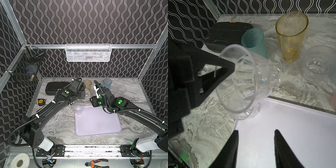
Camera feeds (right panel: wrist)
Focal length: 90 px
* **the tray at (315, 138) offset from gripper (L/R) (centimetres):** right by 16
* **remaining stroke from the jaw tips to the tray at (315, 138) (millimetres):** 110
